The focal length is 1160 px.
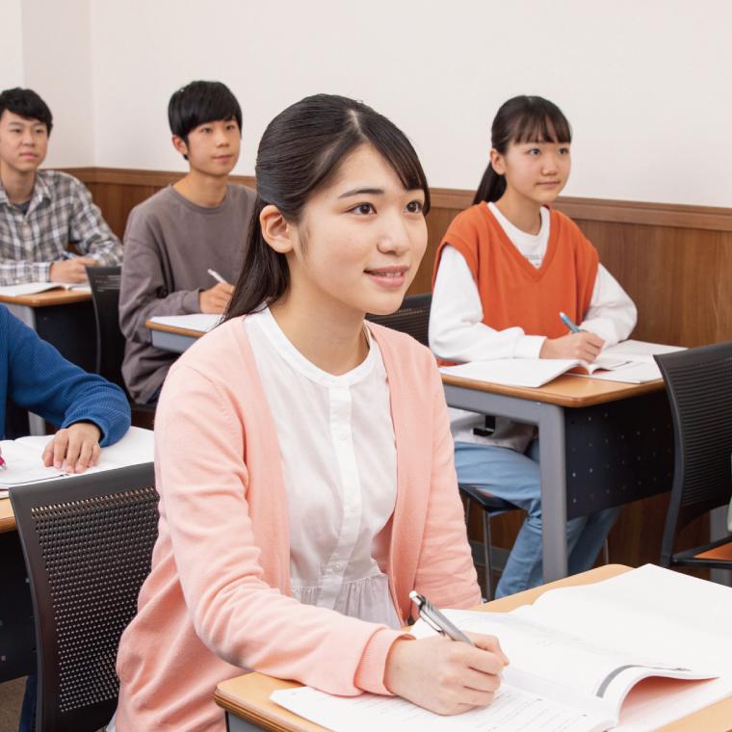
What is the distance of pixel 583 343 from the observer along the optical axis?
9.10ft

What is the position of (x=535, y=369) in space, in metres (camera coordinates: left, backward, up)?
(-0.39, -2.70, -0.01)

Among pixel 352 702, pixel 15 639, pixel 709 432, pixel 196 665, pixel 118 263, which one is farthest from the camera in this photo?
pixel 118 263

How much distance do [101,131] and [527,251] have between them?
2864 mm

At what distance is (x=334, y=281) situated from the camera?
135 cm

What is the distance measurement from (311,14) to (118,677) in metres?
3.21

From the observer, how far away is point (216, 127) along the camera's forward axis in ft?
12.5

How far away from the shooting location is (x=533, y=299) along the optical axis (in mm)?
3119

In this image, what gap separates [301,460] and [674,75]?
2236 millimetres

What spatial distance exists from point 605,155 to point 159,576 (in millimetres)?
2427

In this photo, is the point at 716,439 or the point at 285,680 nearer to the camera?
the point at 285,680

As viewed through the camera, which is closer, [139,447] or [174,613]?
[174,613]

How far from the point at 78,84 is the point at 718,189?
3201mm

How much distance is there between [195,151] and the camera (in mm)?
3785

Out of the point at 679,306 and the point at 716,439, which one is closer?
the point at 716,439

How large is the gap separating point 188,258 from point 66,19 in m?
2.01

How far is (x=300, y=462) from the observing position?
4.57 ft

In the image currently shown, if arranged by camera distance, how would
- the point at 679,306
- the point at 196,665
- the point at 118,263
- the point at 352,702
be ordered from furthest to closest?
1. the point at 118,263
2. the point at 679,306
3. the point at 196,665
4. the point at 352,702

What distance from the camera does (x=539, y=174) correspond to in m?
3.07

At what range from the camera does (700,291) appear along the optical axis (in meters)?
3.26

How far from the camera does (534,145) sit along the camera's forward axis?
308 centimetres

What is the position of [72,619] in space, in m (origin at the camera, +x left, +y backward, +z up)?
(0.38, -1.49, -0.33)

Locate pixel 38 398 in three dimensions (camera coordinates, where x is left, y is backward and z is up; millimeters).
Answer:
(599, -2129, -59)
